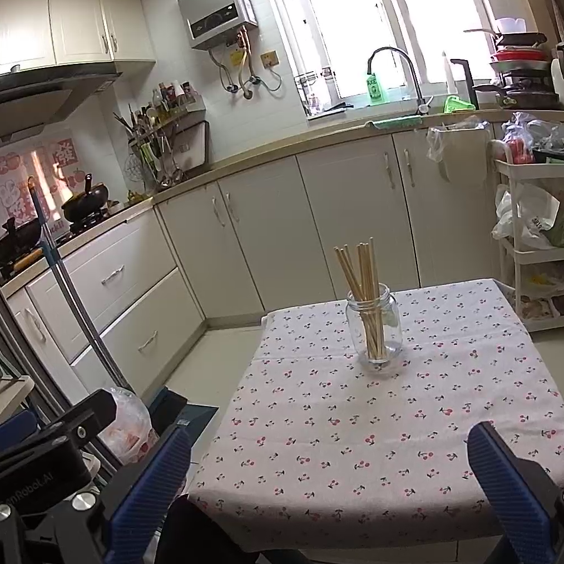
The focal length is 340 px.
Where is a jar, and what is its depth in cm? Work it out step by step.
Location: (375, 321)
Edges: (349, 330), (399, 320)
Size in pixels = sqrt((399 - 349)^2 + (330 - 320)^2) = 51 px
True size ≈ 8.3 cm
Depth = focal length * true size / size in pixels = 340 * 8.3 / 51 = 55.3 cm
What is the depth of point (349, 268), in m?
0.542
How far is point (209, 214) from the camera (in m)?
1.408
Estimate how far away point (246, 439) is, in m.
0.489
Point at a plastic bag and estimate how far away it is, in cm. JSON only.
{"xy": [127, 436], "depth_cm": 79.5}
